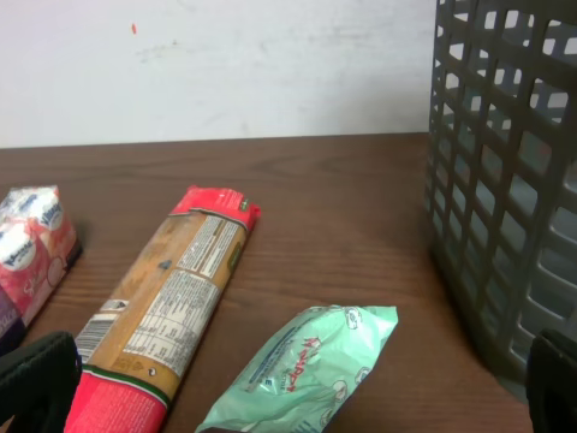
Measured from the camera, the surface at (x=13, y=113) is 58.1 cm away.
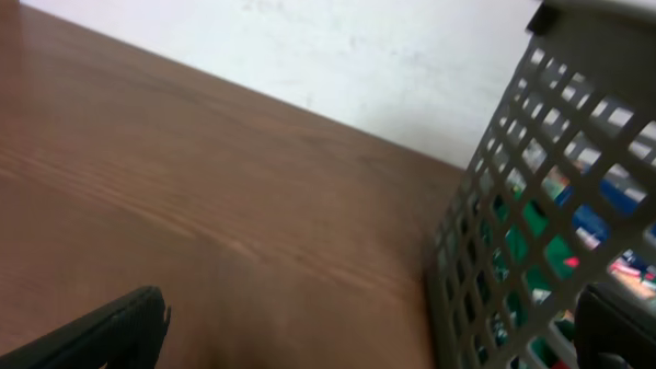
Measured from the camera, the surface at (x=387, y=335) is 31.2 cm away.
